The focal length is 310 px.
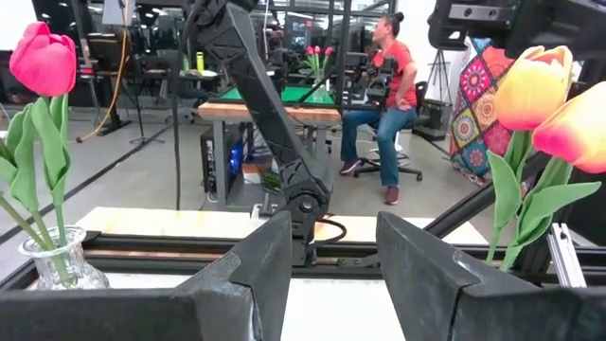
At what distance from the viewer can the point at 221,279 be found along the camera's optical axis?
0.06m

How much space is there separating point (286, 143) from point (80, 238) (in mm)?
250

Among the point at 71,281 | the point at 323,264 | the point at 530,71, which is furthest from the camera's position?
the point at 323,264

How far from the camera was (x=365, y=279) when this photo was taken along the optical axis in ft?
1.50

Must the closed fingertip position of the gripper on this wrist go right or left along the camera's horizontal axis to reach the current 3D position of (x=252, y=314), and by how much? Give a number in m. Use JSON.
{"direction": "left", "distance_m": 0.020}

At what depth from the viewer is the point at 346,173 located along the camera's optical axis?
3.02 meters

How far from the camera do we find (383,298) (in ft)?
1.38

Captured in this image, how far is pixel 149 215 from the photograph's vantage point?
591mm

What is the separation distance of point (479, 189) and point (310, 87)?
1.76m

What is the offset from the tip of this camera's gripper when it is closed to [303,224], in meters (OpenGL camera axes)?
(-0.014, -0.053, -0.320)

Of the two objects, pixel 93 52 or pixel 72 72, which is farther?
pixel 93 52

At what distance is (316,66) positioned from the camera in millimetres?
2151

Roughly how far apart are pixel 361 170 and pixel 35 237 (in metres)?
2.85

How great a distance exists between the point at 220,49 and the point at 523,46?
0.31m

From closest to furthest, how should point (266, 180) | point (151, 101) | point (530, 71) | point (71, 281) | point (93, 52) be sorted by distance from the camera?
point (530, 71)
point (71, 281)
point (266, 180)
point (93, 52)
point (151, 101)

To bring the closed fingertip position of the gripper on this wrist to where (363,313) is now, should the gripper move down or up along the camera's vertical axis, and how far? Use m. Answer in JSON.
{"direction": "down", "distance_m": 0.163}

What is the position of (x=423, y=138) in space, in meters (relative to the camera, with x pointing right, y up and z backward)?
(1.657, 0.488, -4.311)

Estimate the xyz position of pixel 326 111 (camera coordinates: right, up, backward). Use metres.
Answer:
(0.114, 0.354, -1.749)

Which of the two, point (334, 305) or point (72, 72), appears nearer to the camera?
point (72, 72)

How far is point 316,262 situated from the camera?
469mm

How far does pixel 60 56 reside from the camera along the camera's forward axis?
0.19 meters

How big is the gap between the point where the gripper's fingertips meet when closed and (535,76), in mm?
140

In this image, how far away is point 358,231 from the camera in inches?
22.24

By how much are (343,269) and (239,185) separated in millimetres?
1833

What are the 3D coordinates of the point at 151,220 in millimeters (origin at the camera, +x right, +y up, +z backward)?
(-293, -89, -577)

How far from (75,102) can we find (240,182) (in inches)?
145.02

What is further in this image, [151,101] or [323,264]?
[151,101]
